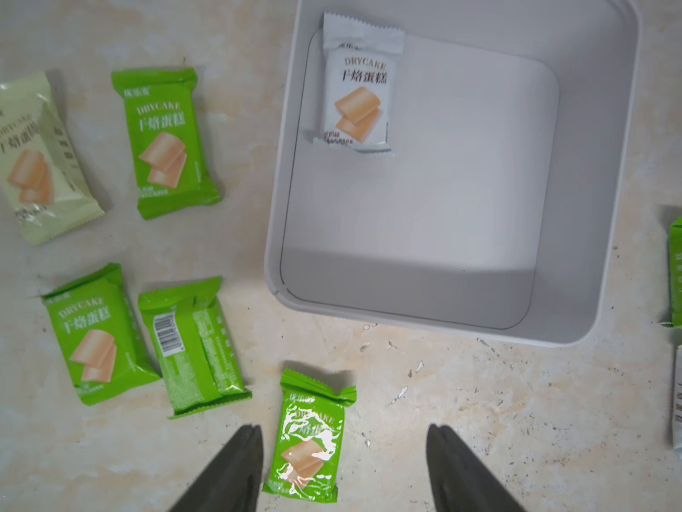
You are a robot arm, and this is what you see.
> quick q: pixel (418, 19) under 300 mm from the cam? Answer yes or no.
Yes
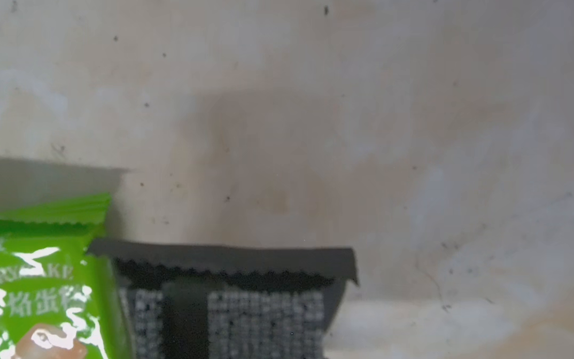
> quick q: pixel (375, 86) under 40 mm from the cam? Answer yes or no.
No
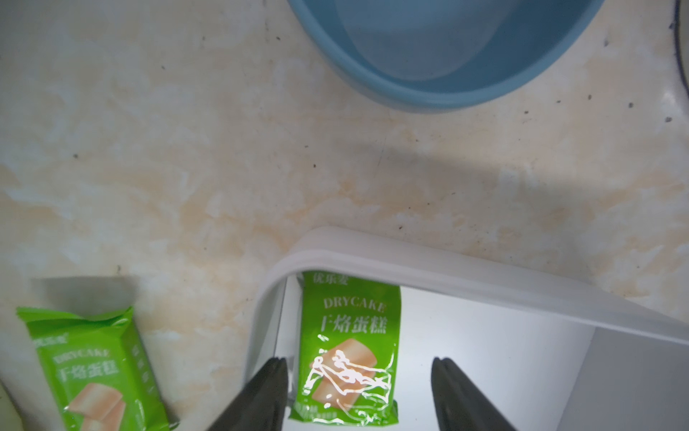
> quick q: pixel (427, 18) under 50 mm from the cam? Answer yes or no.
No
